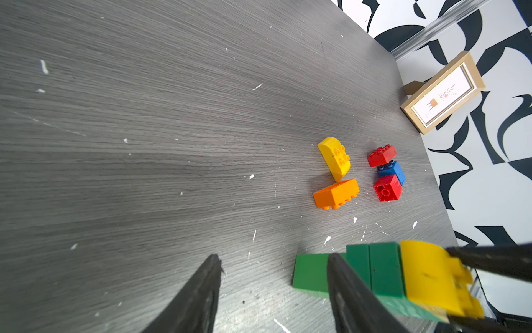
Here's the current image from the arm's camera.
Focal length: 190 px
Please find the distance between the orange brick at [335, 193] and the gripper's fingertips. 15.9 centimetres
Would the yellow rounded brick at [335, 158] remain out ahead of the end effector after it moves 31 centimetres forward? no
Estimate how far the yellow rounded brick at [335, 158] sits to the left or right of the gripper tips. 9.6 centimetres to the right
